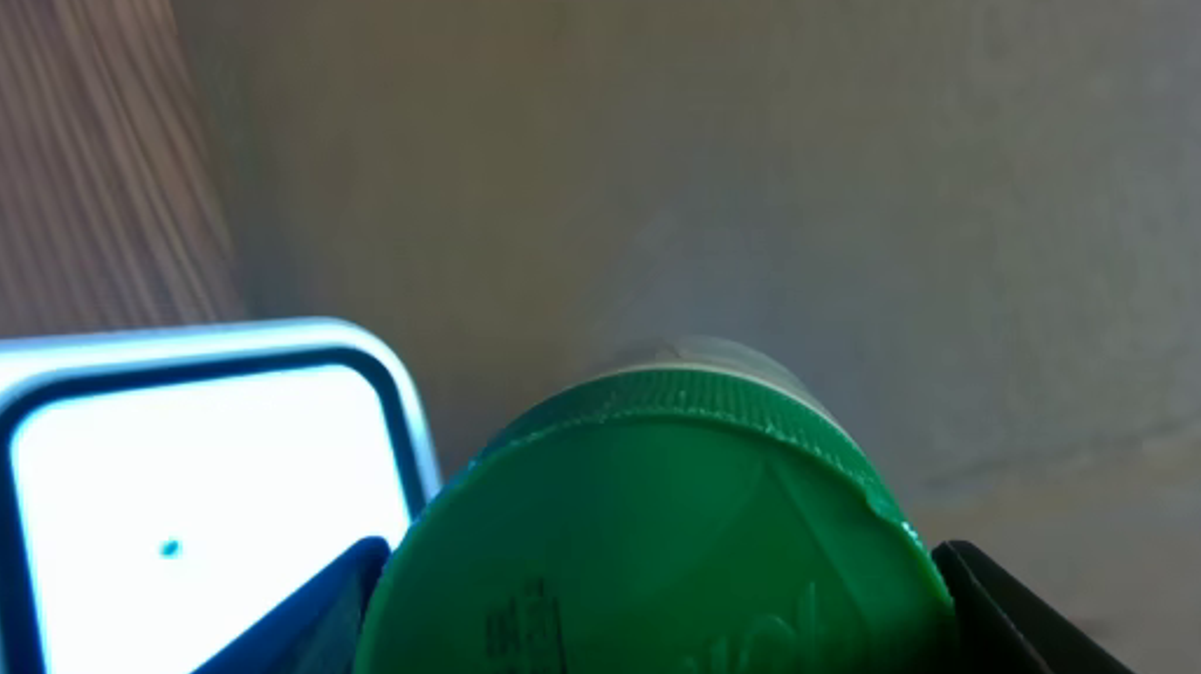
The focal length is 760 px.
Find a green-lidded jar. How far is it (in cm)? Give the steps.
Location: (663, 572)
Endpoints: (409, 535), (912, 531)
Apparent span = √((912 - 409)² + (535 - 531)²) = 503 px
Actual span ≈ 4.8 cm
Distance = focal length × actual span / apparent span = 760 × 4.8 / 503 = 7.3 cm
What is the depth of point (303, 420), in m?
0.179
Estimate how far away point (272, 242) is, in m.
0.292
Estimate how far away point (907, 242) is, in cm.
21.9
